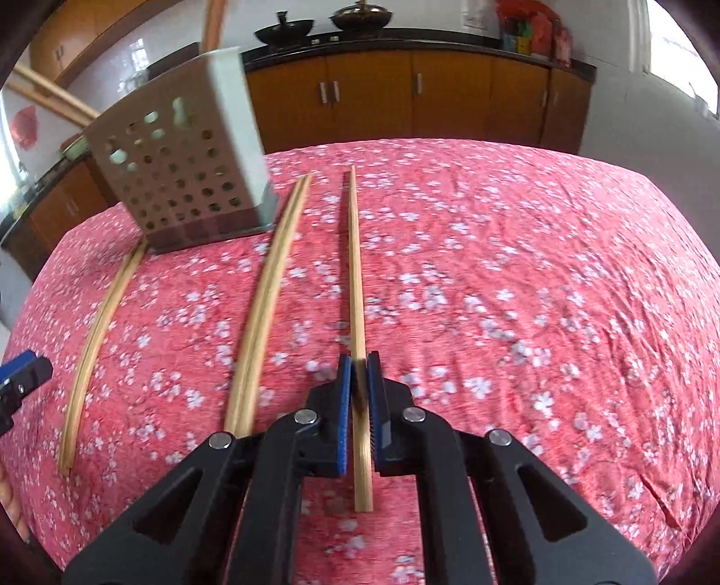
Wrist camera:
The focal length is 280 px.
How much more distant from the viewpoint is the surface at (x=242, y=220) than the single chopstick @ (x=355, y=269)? 3.4 centimetres
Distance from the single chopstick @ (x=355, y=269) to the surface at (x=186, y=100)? 15.5 centimetres
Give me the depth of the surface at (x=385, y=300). 15.6 centimetres
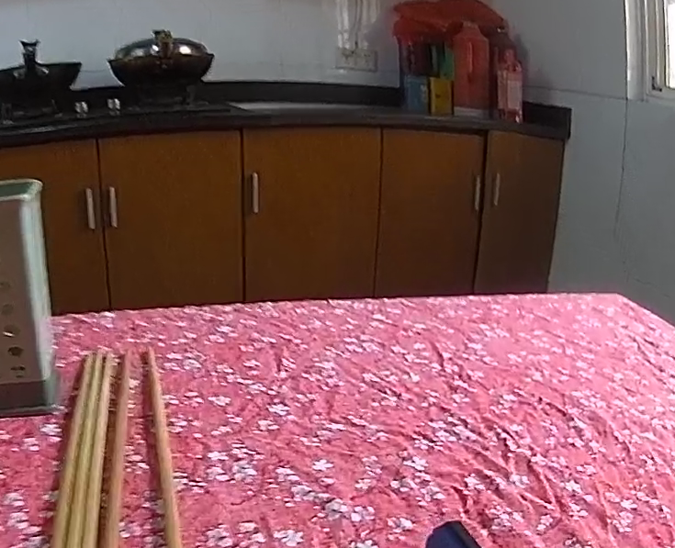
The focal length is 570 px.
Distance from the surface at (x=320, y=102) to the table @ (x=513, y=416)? 192.2 centimetres
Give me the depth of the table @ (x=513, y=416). 37.7 centimetres
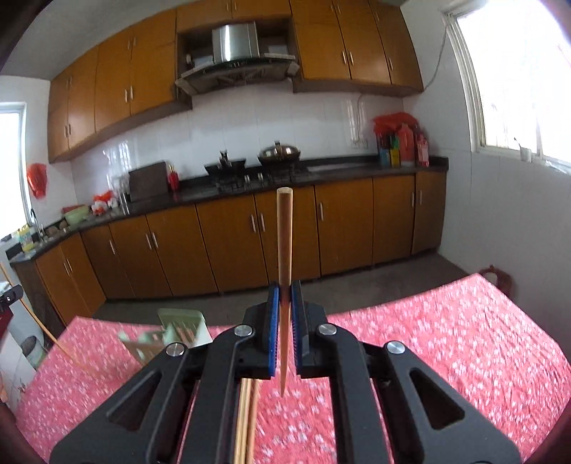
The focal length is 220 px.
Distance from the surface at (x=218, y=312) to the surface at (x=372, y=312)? 123.9 centimetres
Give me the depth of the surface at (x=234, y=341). 6.9 centimetres
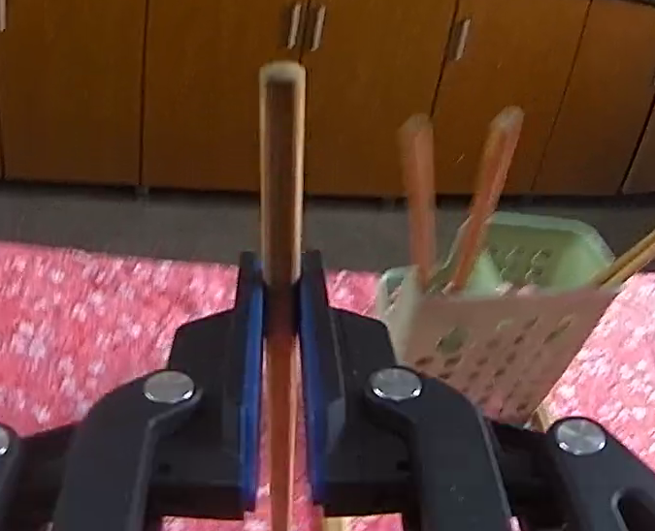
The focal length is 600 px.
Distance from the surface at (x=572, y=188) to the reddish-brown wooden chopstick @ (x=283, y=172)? 196.1 centimetres
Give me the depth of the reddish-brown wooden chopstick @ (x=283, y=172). 9.9 centimetres
